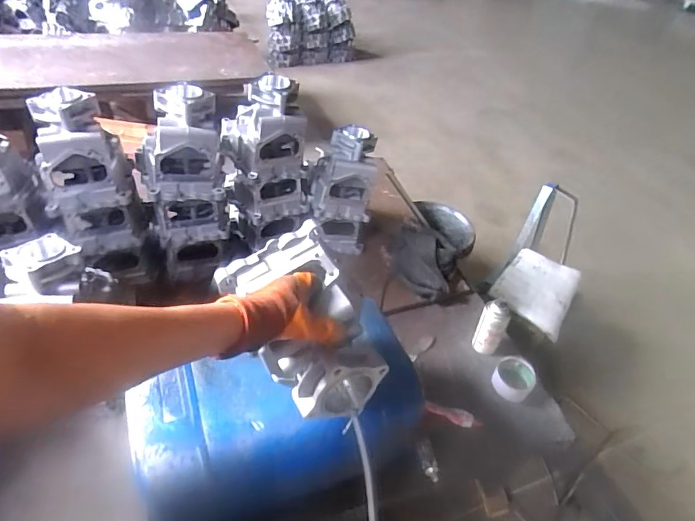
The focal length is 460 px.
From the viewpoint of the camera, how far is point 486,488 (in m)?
1.265

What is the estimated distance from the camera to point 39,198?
0.937 m

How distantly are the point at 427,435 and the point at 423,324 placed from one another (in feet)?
0.926

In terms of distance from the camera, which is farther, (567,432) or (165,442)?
(567,432)

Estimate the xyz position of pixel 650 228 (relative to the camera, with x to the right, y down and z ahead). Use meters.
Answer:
(1.480, -0.158, 2.263)

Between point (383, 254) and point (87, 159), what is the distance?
733mm

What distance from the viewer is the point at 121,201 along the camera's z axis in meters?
0.959

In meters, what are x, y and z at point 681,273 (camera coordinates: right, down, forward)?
(1.467, 0.058, 2.039)

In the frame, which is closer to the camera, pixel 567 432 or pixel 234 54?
pixel 567 432

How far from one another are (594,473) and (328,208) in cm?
108.2

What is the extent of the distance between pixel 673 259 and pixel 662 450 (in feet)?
3.397

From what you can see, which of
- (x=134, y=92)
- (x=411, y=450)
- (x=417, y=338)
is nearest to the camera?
(x=411, y=450)

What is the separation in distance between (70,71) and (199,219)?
1.644 meters

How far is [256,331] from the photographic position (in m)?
0.468

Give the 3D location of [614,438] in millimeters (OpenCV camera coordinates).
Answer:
(827, 552, 1437)

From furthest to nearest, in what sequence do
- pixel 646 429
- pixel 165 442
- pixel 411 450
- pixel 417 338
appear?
pixel 646 429 > pixel 417 338 > pixel 411 450 > pixel 165 442

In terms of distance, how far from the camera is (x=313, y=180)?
3.978 feet

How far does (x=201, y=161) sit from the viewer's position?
103.5 centimetres

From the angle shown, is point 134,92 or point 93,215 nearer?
point 93,215

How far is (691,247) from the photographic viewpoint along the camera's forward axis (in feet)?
6.961

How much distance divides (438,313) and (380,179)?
59.4 centimetres

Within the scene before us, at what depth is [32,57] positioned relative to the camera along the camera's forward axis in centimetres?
215.7

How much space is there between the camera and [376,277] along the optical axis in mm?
1269
